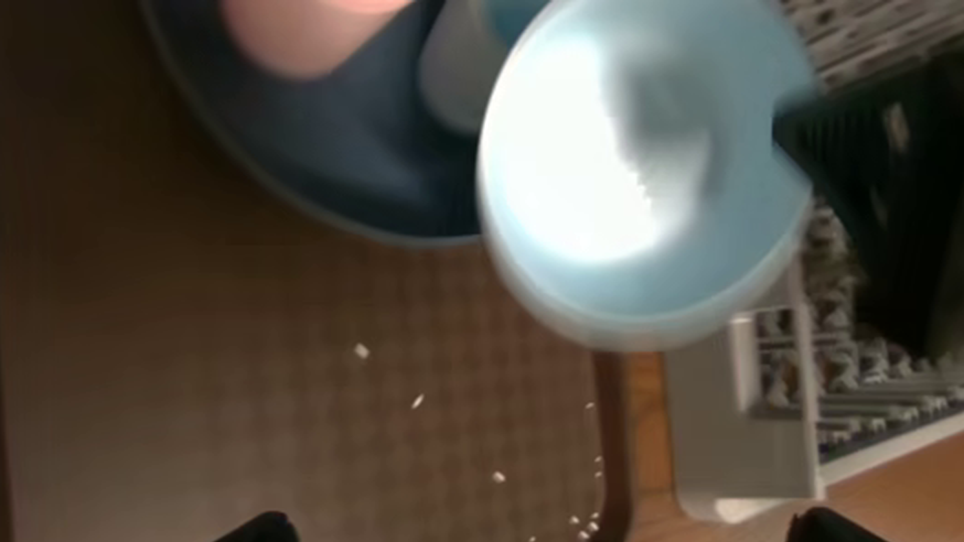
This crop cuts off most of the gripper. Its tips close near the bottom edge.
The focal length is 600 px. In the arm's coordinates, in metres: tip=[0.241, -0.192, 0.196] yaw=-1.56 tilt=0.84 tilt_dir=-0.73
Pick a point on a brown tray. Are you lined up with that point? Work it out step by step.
Brown tray: at (200, 412)
Where the gripper would land if it went straight down: (259, 453)
Gap right in the picture ≈ -0.024 m
Gap up in the picture ≈ 0.017 m
Picture right, in the arm's axes = (cos(yaw), sin(yaw)) = (cos(-1.56), sin(-1.56)) = (0.011, -1.000)
Picture up, in the arm's axes = (-sin(yaw), cos(yaw)) = (1.000, 0.011)
Move = gap right · picture right + gap up · picture up = -0.024 · (0.011, -1.000) + 0.017 · (1.000, 0.011) = (0.017, 0.024) m
Target = tip + move = (0.241, -0.192) + (0.017, 0.024) = (0.258, -0.168) m
Length of the move = √(0.017² + 0.024²) = 0.029 m
Lined up (within 0.02 m)? 0.029 ≥ 0.02, so no
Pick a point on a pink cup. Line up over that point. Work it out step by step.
Pink cup: at (299, 35)
Where the gripper would land if it went straight down: (259, 453)
Gap right in the picture ≈ -0.007 m (measured parallel to the ground, though from here the point appears right of the landing spot)
Gap up in the picture ≈ 0.163 m
Picture right, in the arm's axes = (cos(yaw), sin(yaw)) = (cos(-1.56), sin(-1.56)) = (0.011, -1.000)
Picture up, in the arm's axes = (-sin(yaw), cos(yaw)) = (1.000, 0.011)
Move = gap right · picture right + gap up · picture up = -0.007 · (0.011, -1.000) + 0.163 · (1.000, 0.011) = (0.163, 0.009) m
Target = tip + move = (0.241, -0.192) + (0.163, 0.009) = (0.404, -0.183) m
Length of the move = √(0.163² + 0.009²) = 0.163 m
Lined up before the move (within 0.02 m)? 0.163 ≥ 0.02, so no
